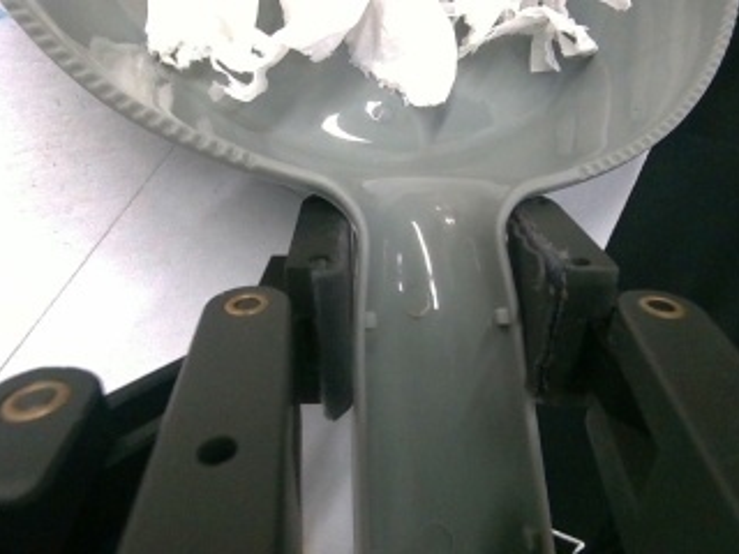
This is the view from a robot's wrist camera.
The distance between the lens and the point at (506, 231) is 0.091 m.
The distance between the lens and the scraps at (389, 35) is 0.109 m.
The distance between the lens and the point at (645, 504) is 0.061 m.
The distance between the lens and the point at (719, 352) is 0.064 m.
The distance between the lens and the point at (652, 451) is 0.063 m.
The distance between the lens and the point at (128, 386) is 0.069 m.
